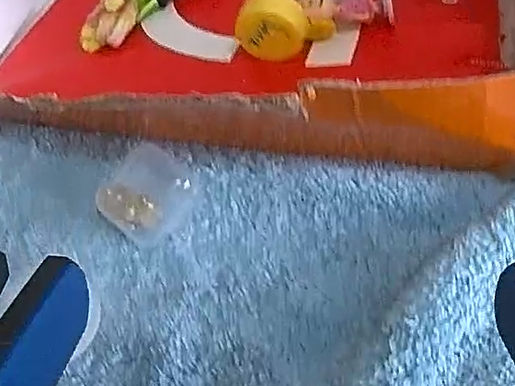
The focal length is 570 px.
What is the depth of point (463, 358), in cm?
15.2
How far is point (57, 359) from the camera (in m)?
0.09
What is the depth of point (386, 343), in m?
0.15
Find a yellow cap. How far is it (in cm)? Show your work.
Pixel: (269, 23)
Edge pixels: (240, 11), (305, 43)
Size in the image = sqrt((305 - 240)^2 + (43 - 11)^2) = 72 px
Physical size ≈ 3.1 cm
Depth = focal length * physical size / size in the image = 570 * 3.1 / 72 = 24.5 cm
